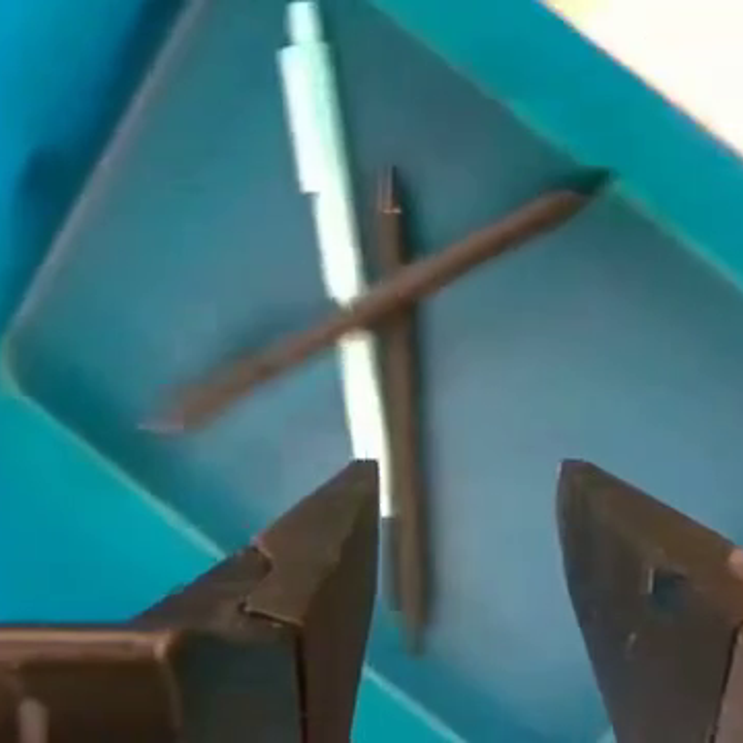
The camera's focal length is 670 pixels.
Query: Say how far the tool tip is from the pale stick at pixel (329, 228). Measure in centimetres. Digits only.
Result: 11.2
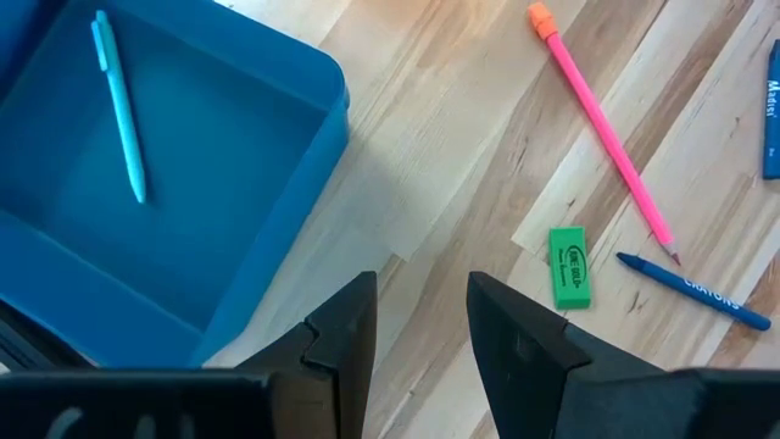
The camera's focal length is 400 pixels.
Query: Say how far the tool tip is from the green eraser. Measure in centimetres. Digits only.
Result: 15.8
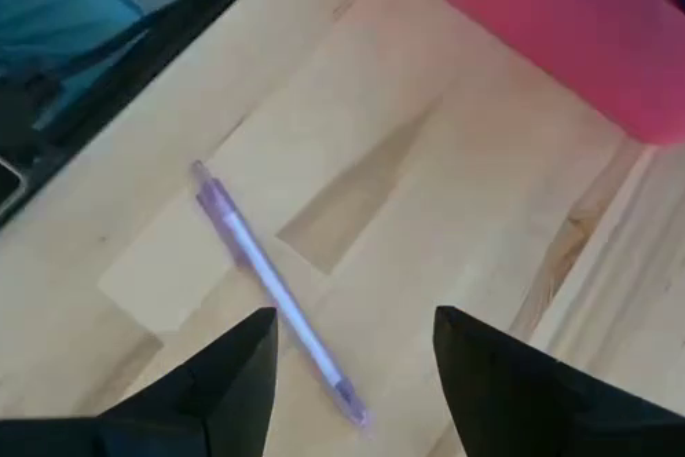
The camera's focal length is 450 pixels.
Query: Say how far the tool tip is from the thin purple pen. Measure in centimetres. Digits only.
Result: 10.1
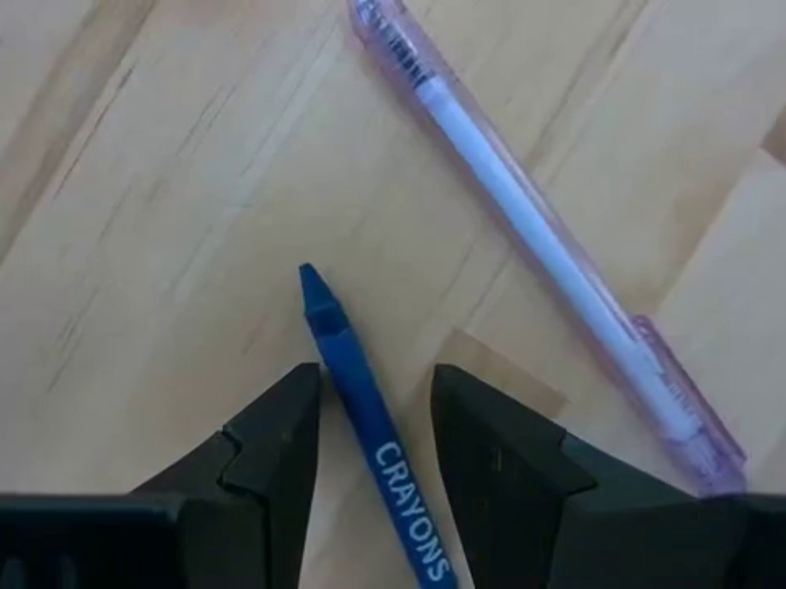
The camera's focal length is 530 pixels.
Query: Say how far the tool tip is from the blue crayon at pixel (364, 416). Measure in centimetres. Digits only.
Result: 1.3
